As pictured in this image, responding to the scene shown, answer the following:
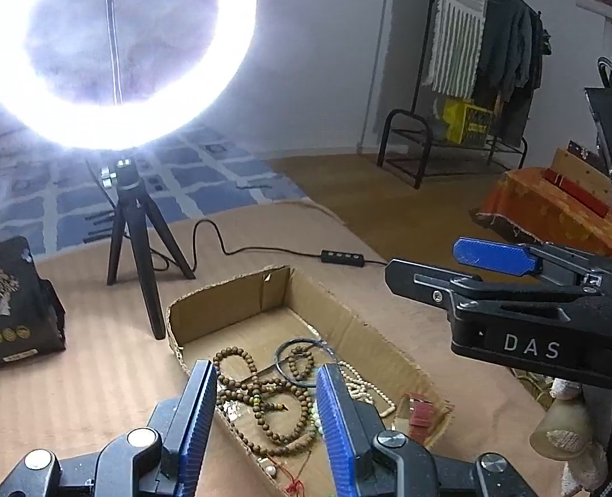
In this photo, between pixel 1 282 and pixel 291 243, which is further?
pixel 291 243

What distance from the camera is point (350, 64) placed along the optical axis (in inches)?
72.50

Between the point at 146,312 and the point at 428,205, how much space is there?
1549 millimetres

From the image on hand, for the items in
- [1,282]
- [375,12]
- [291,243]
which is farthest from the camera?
[375,12]

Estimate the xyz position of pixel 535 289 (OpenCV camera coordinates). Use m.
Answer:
(0.093, 0.014, 0.118)

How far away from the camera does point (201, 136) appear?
111.1 centimetres

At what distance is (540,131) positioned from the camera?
2.323 metres

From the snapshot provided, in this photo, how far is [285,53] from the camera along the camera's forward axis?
5.269 ft

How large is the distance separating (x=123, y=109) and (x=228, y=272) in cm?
27.8

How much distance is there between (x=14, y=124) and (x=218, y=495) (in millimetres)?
1085

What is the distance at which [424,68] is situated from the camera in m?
1.654

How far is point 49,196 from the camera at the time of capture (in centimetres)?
65.8

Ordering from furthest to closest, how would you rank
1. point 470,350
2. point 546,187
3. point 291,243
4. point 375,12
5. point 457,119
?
1. point 457,119
2. point 375,12
3. point 546,187
4. point 291,243
5. point 470,350

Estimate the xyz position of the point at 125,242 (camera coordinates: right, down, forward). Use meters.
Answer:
(-0.294, -0.015, 0.521)

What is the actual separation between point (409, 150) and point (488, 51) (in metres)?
0.964

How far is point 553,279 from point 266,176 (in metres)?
0.744

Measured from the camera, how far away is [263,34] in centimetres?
148.4

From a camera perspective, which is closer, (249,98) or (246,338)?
(246,338)

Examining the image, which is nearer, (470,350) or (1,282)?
(470,350)

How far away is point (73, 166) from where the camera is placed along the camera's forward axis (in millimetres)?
813

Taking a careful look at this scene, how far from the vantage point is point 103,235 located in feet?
1.805

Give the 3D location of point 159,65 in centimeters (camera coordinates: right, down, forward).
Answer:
(-13.1, -17.7, 27.7)

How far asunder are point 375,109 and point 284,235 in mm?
1821
